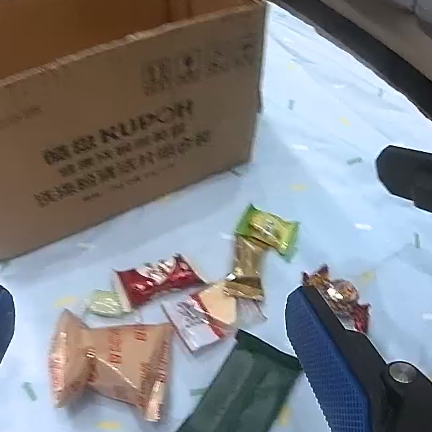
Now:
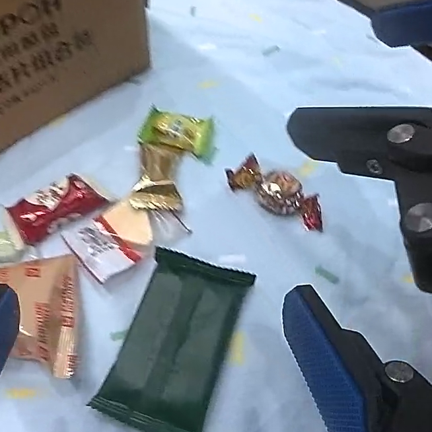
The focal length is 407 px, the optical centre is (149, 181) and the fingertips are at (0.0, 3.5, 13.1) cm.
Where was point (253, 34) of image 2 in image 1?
[341, 140]
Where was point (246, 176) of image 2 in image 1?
[317, 280]
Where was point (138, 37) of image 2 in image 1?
[246, 136]
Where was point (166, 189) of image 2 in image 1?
[252, 281]
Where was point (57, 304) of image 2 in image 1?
[155, 363]
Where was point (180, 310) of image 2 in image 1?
[248, 381]
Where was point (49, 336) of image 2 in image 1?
[147, 388]
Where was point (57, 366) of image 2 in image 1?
[149, 411]
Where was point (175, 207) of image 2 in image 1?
[257, 297]
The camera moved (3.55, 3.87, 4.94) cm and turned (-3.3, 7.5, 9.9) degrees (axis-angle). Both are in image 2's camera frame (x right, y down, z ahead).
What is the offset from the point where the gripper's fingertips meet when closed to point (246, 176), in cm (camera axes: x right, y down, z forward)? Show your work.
Match in image 1: (317, 280)
Lens distortion: too large to triangulate
Estimated depth ≈ 23.3 cm
Right of the camera = (x - centre x) * depth / focal length = (246 - 149) * 23.3 / 407 = 5.6 cm
Down from the camera = (y - centre y) * depth / focal length = (176 - 181) * 23.3 / 407 = -0.3 cm
Offset = (right, down, depth) - fingertips = (5.6, -0.3, 23.3) - (0.0, 3.5, 13.1) = (5.6, -3.8, 10.2) cm
Between the fingers? no
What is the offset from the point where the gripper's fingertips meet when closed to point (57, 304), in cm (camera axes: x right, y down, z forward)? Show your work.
Match in image 1: (155, 363)
Lens distortion: too large to triangulate
Estimated depth ≈ 18.5 cm
Right of the camera ≈ -4.4 cm
Down from the camera ≈ 5.9 cm
Offset = (right, down, depth) - fingertips = (-4.4, 5.9, 18.5) - (0.0, 3.5, 13.1) = (-4.4, 2.4, 5.4) cm
Between the fingers? no
